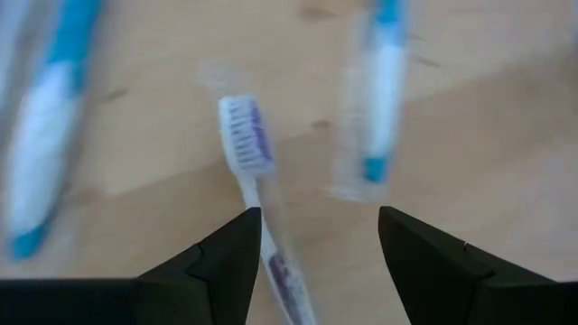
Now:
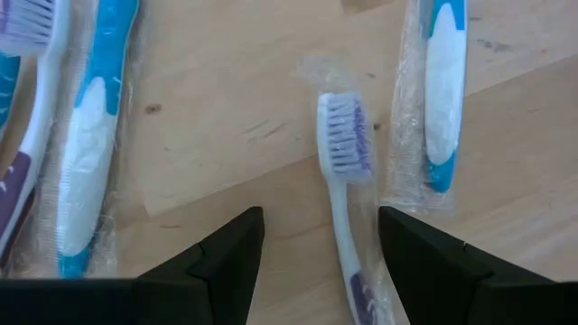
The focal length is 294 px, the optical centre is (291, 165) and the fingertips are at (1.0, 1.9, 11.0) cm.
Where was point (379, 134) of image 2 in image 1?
[328, 131]
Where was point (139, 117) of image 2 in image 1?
[98, 103]
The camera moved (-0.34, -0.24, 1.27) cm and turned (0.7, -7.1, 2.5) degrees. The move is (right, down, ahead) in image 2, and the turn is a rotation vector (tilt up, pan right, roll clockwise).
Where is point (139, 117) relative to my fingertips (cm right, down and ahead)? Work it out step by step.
Match in image 1: (98, 103)
Lens distortion: small
With the camera's turn undone = (98, 103) rotated by (-0.7, 7.1, -2.5) degrees = (145, 118)
Shift in x = 145 - 139 = 6 px, too small to triangulate
Estimated depth ≈ 10.4 cm
Right of the camera = (x - centre x) · depth / focal length = (139 - 291) · 10.4 / 294 = -5.4 cm
Down from the camera = (y - centre y) · depth / focal length = (117 - 165) · 10.4 / 294 = -1.7 cm
From the fingertips = (right, down, depth) - fingertips = (-5.4, -1.7, 10.4) - (1.0, 1.9, 11.0) = (-6.4, -3.6, -0.6) cm
Would closing now pinch that exact spot? no
